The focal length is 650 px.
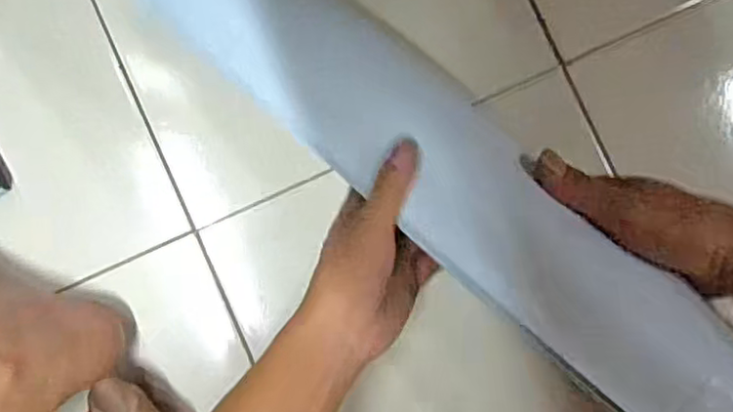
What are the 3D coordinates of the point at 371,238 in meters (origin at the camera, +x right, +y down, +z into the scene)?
(0.002, 0.019, 0.385)

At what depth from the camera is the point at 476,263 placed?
394mm

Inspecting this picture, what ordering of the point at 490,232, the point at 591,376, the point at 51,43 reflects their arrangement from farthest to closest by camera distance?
the point at 51,43 → the point at 490,232 → the point at 591,376

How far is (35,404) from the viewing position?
414 millimetres

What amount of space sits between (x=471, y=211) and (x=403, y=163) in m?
0.054

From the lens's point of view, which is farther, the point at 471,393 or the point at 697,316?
the point at 471,393

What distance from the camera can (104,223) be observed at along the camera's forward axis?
486mm

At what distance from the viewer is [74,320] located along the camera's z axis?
17.92 inches

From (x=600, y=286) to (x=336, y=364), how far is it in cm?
15.5

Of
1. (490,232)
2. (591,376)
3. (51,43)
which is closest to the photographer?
(591,376)

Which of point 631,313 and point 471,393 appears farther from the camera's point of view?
point 471,393

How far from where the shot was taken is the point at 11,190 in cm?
47.9

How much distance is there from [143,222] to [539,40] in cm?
32.8

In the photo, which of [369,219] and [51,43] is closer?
[369,219]

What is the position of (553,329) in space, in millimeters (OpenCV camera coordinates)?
(100, 67, 375)

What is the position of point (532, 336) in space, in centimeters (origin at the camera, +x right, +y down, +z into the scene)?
(8.9, 7.1, 37.3)

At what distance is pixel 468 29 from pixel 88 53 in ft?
0.964

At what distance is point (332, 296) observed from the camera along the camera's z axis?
0.379 meters

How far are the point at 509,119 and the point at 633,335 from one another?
0.178 m

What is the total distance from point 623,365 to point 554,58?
231 millimetres

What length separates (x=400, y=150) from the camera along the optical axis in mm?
390

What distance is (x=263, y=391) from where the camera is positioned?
0.355 metres

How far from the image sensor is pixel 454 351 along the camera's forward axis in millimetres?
496
